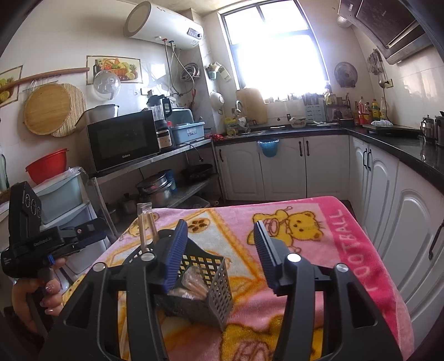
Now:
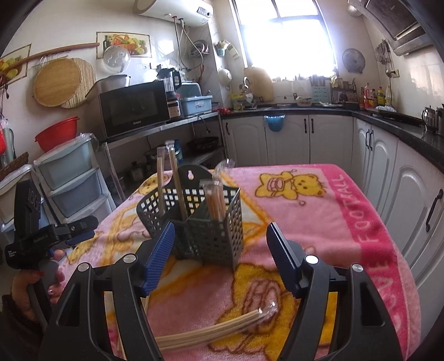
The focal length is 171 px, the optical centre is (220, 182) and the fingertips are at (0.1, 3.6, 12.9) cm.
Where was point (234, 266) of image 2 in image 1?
[222, 327]
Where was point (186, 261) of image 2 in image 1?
[175, 318]
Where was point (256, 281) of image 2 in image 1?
[245, 342]
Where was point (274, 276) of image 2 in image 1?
[263, 337]
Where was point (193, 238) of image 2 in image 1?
[180, 299]
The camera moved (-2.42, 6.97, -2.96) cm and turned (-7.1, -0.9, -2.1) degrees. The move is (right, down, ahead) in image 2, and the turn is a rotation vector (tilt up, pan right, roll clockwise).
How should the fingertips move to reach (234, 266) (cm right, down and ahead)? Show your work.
In image 1: (222, 327)
Lens distortion: too large to triangulate
Estimated depth ≈ 25.5 cm
Right of the camera ≈ 2.2 cm
Down from the camera ≈ 13.8 cm
Offset = (right, down, depth) − fingertips = (2.2, 13.8, 25.5) − (0.1, 3.6, 12.9) = (2.1, 10.2, 12.6) cm
Would the fingertips close on that exact spot? no
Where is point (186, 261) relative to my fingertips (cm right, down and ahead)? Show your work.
In image 1: (175, 318)
Lens distortion: too large to triangulate
Estimated depth ≈ 29.3 cm
Right of the camera ≈ -6.4 cm
Down from the camera ≈ 14.8 cm
Offset = (right, down, depth) − fingertips = (-6.4, 14.8, 29.3) − (0.1, 3.6, 12.9) = (-6.5, 11.2, 16.4) cm
Would the fingertips close on that exact spot? no
